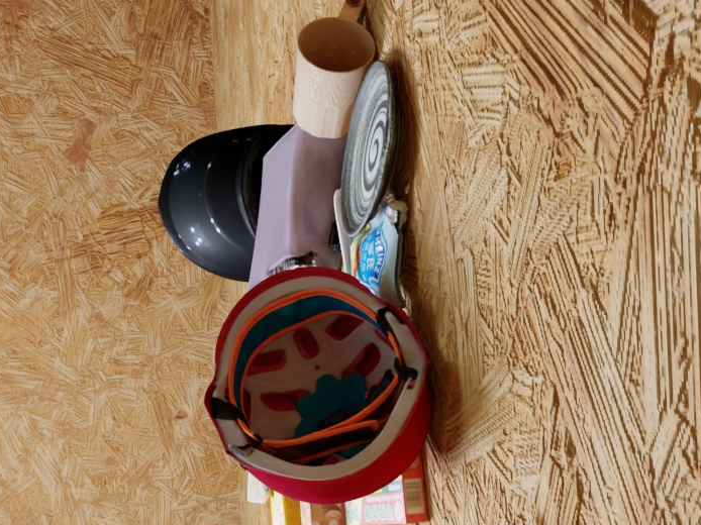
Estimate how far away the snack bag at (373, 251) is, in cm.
98.0
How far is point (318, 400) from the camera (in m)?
0.822
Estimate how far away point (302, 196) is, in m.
1.089
